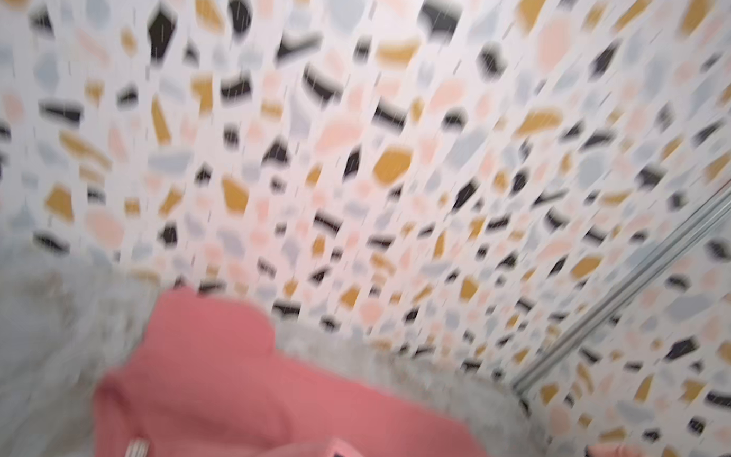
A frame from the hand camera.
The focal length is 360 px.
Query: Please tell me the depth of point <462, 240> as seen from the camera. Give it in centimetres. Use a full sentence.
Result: Seen from the camera, point <462, 240> lies at a depth of 69.9 cm.
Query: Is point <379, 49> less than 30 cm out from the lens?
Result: no
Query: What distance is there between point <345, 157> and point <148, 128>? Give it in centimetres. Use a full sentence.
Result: The real-world distance between point <345, 157> and point <148, 128> is approximately 28.0 cm.
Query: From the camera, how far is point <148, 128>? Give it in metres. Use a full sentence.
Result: In camera coordinates, point <148, 128> has a depth of 0.476 m.
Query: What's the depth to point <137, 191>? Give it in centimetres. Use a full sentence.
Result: Point <137, 191> appears at a camera distance of 50.8 cm.
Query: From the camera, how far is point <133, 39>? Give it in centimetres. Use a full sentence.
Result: The range from the camera to point <133, 39> is 42.8 cm.
